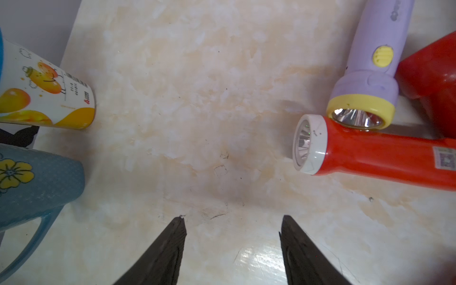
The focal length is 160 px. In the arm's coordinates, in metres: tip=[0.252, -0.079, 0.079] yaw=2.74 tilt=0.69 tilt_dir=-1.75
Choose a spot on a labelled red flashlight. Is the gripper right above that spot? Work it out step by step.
Labelled red flashlight: pixel (331, 147)
Going straight down, the gripper lands at: (241, 204)
Offset right in the picture ≈ 0.070 m
Offset up in the picture ≈ 0.046 m
Picture right, in the arm's axes = (cos(yaw), sin(yaw)) = (cos(2.74), sin(2.74)) = (-0.920, 0.391)
Picture up, in the arm's axes = (-sin(yaw), cos(yaw)) = (-0.391, -0.920)
Move = offset right · picture right + offset up · picture up = 0.070 · (-0.920, 0.391) + 0.046 · (-0.391, -0.920) = (-0.082, -0.015) m
Goal = tip + move = (0.252, -0.079) + (-0.082, -0.015) = (0.170, -0.094) m
Distance to move = √((-0.082)² + (-0.015)²) = 0.083 m
Lined up (within 0.02 m)? 0.083 ≥ 0.02, so no
